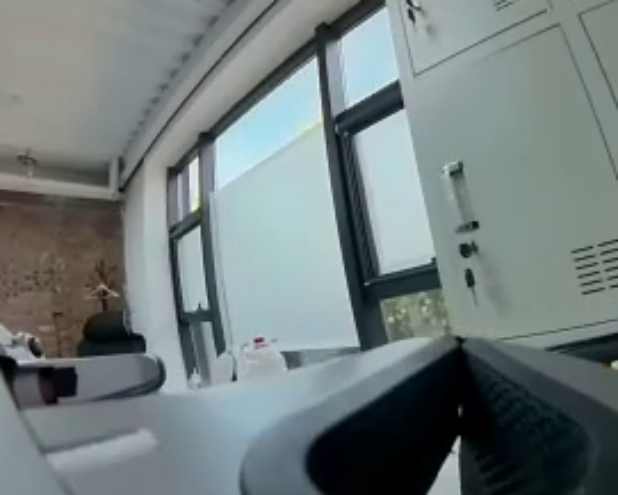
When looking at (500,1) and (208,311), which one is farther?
(208,311)

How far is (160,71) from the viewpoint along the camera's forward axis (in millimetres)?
2698

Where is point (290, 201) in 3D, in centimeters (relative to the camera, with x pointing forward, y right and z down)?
(212.4, -11.2, -26.3)

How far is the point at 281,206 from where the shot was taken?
220.5 cm

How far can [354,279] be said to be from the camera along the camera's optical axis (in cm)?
162.0

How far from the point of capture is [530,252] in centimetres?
38.5

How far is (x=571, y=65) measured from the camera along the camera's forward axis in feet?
1.022

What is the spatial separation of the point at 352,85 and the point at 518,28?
1.483 metres

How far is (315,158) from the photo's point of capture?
1.932 metres

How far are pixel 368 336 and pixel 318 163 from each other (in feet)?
3.093

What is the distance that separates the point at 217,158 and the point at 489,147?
2.897 meters

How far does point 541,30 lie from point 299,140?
1793 millimetres

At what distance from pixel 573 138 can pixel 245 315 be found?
2523 mm

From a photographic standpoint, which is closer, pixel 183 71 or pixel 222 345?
pixel 183 71

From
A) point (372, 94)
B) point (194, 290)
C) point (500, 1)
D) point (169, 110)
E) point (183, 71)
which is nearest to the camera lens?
point (500, 1)

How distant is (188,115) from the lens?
9.249ft

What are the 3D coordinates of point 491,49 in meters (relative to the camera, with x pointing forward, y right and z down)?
(0.402, 0.250, -0.293)

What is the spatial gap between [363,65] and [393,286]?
1.148 meters

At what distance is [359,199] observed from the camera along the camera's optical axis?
5.416 ft

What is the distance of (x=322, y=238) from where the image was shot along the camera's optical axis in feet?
6.206

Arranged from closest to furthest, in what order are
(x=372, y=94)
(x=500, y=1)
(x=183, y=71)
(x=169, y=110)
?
1. (x=500, y=1)
2. (x=372, y=94)
3. (x=183, y=71)
4. (x=169, y=110)

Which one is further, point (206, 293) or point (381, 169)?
point (206, 293)

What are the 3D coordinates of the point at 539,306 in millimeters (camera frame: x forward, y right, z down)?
(381, 283, 91)
